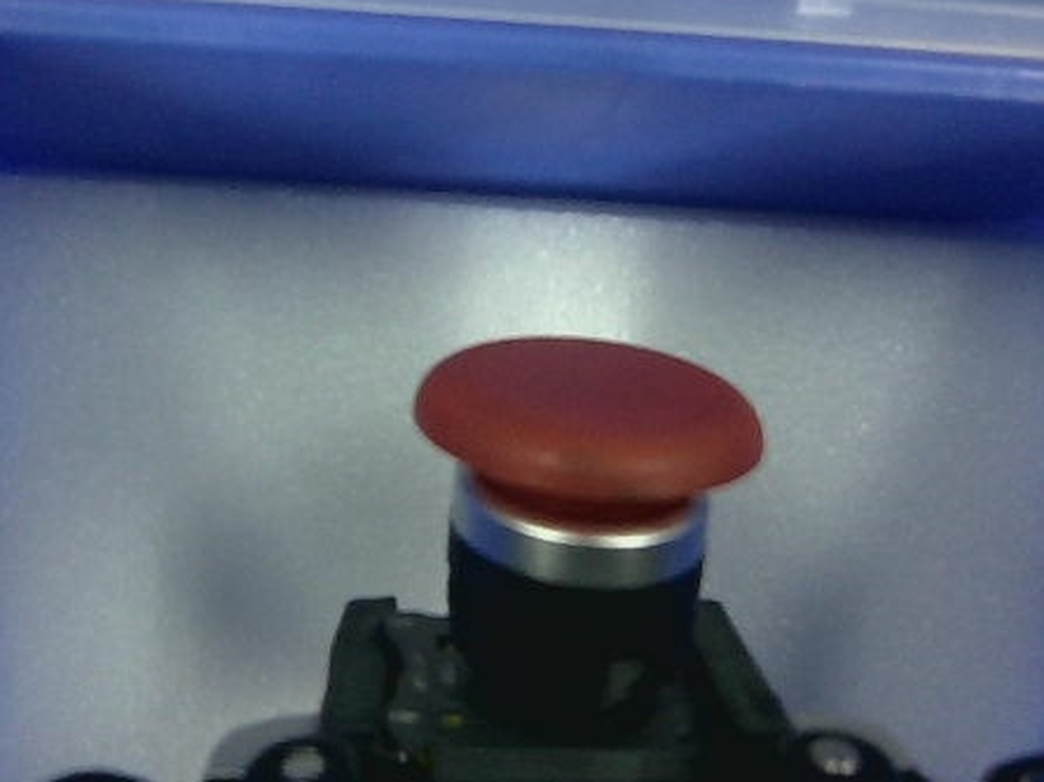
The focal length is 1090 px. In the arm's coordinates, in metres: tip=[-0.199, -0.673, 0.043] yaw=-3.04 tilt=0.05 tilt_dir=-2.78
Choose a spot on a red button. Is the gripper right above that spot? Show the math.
Red button: at (581, 431)
Going straight down, the gripper lands at: (534, 666)
Offset right in the picture ≈ 0.002 m
Offset up in the picture ≈ 0.042 m
Picture right, in the arm's axes = (cos(yaw), sin(yaw)) = (cos(-3.04), sin(-3.04)) = (-0.995, -0.101)
Picture up, in the arm's axes = (-sin(yaw), cos(yaw)) = (0.101, -0.995)
Move = offset right × picture right + offset up × picture up = 0.002 × (-0.995, -0.101) + 0.042 × (0.101, -0.995) = (0.002, -0.042) m
Goal = tip + move = (-0.199, -0.673) + (0.002, -0.042) = (-0.197, -0.715) m
Distance to move = √(0.002² + (-0.042)²) = 0.042 m
Lined up (within 0.02 m)? 0.042 ≥ 0.02, so no
